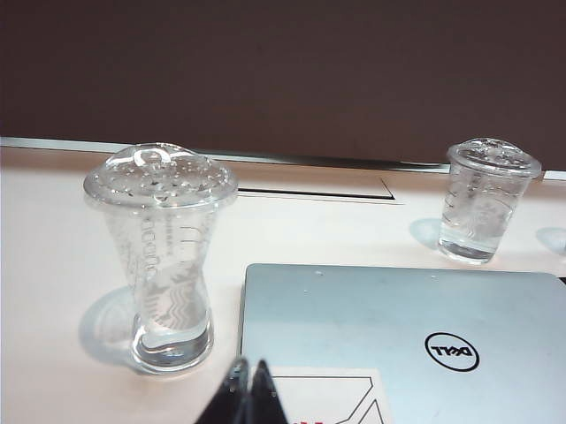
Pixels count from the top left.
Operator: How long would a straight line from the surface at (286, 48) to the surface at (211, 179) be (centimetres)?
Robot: Approximately 45.3 centimeters.
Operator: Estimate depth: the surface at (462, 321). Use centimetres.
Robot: Approximately 34.7 centimeters.
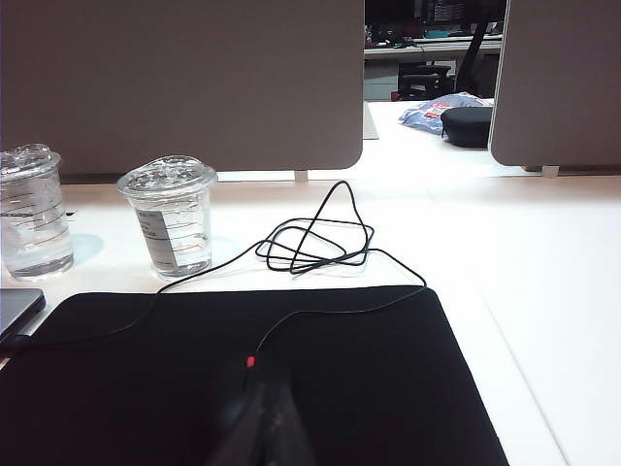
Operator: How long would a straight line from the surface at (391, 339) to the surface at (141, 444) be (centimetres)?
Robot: Approximately 19.8 centimeters.
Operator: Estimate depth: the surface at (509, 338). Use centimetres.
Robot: Approximately 37.0 centimeters.
